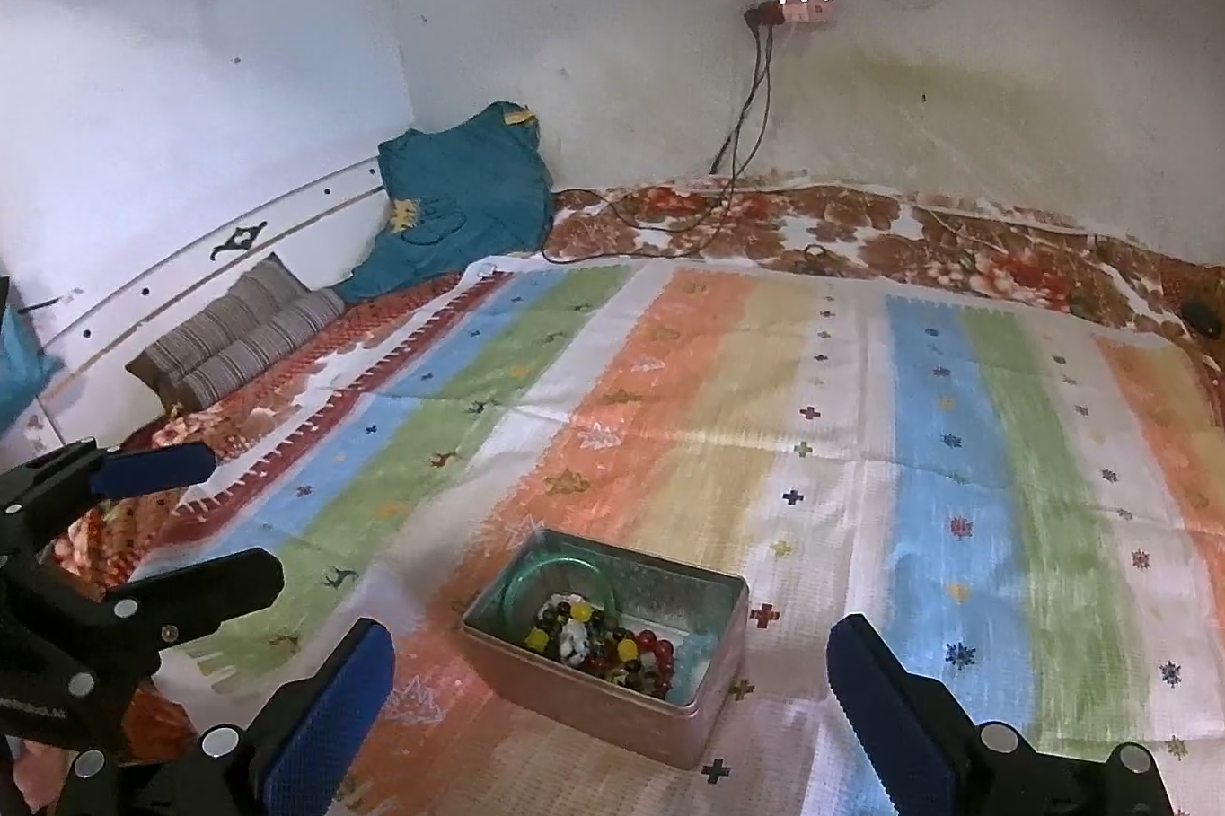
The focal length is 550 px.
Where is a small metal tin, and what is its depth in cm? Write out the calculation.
Position in the image: (657, 592)
Edge pixels: (569, 725), (635, 551)
Size in the image = sqrt((635 - 569)^2 + (725 - 551)^2) = 186 px
Physical size ≈ 11.0 cm
Depth = focal length * physical size / size in the image = 550 * 11.0 / 186 = 32.5 cm
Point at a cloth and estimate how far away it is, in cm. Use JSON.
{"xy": [468, 191], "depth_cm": 102.9}
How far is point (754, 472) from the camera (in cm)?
45.4
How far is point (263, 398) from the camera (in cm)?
69.5
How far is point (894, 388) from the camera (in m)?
0.519
